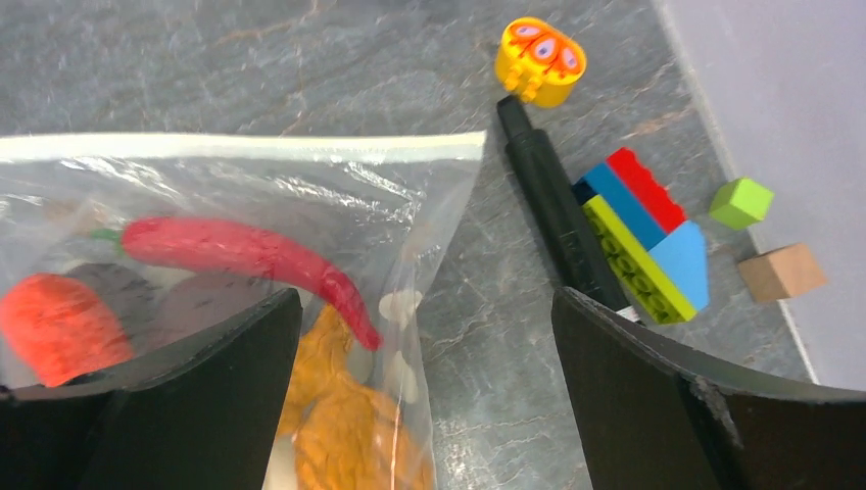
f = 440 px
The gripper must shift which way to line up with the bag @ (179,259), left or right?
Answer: That's left.
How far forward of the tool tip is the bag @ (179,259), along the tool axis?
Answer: Close to 7.4 cm.
